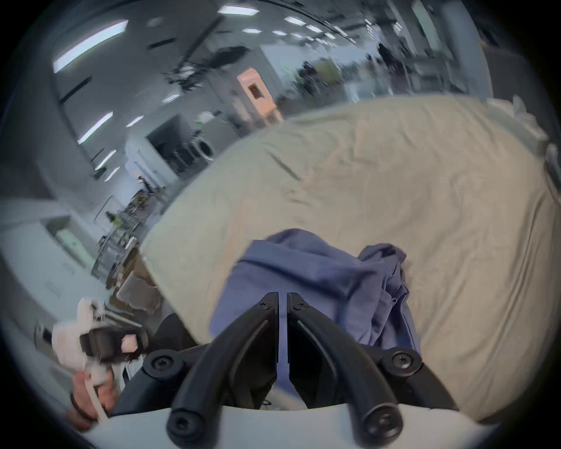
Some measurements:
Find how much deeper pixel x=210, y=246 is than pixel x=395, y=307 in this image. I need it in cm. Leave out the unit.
24.6
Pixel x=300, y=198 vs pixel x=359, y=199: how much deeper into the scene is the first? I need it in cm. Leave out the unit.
7.3
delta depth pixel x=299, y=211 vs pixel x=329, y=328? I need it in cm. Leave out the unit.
23.4
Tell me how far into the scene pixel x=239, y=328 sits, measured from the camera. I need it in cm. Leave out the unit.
6.6
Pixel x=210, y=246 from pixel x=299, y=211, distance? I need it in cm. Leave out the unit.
22.5
